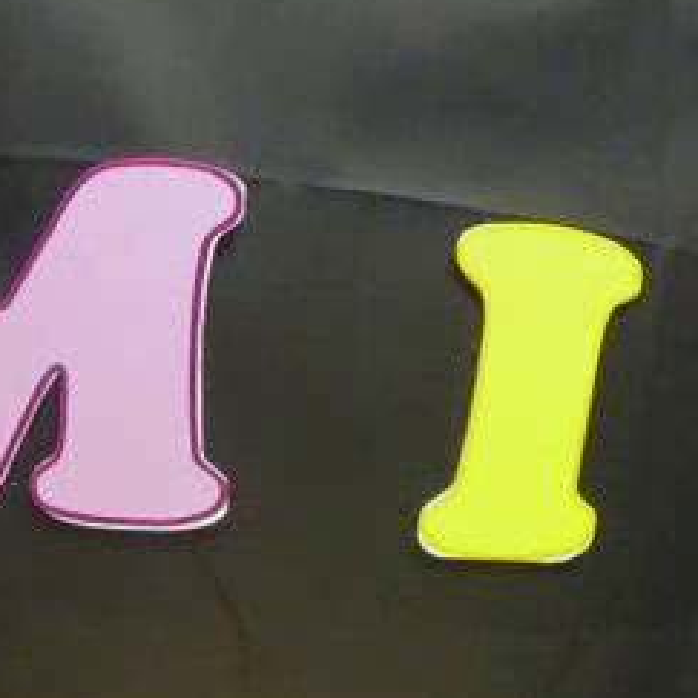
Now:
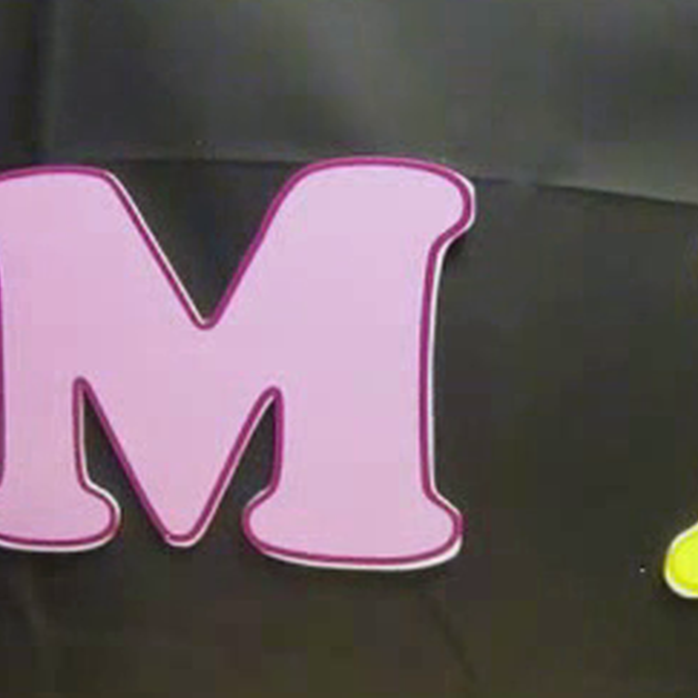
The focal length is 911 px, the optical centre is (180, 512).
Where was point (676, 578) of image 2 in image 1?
[429, 540]
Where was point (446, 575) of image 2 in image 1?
[216, 537]
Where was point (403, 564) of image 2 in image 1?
[176, 526]
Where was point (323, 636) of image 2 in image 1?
[103, 594]
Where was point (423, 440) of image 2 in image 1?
[194, 414]
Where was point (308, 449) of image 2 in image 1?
[89, 421]
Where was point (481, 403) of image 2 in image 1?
[248, 381]
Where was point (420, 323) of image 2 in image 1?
[193, 307]
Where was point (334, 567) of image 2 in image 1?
[113, 528]
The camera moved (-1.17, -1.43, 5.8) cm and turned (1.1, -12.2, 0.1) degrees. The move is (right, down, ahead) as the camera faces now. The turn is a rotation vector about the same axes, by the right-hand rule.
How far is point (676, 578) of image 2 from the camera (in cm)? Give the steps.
Match in image 1: (429, 540)
Lens distortion: too large to triangulate
Depth by eye ≈ 52.6 cm
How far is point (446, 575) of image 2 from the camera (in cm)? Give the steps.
Match in image 1: (216, 537)
Lens distortion: too large to triangulate
Depth by eye ≈ 55.4 cm
